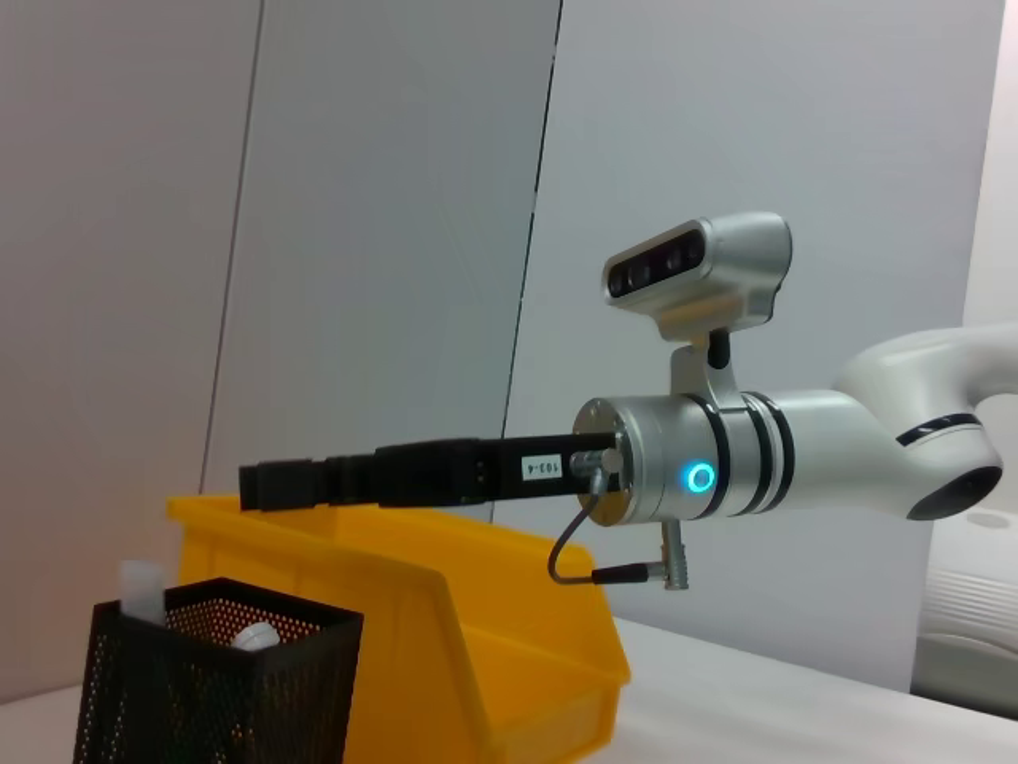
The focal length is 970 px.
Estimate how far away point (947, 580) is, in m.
2.664
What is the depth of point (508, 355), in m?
0.975
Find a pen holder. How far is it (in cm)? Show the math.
Pixel: (207, 686)
Endpoints: (85, 670), (355, 670)
Apparent size = 355 - 85 = 270 px
Real size ≈ 9.7 cm
Distance = focal length × real size / apparent size = 970 × 9.7 / 270 = 34.8 cm
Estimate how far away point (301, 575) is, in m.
0.471
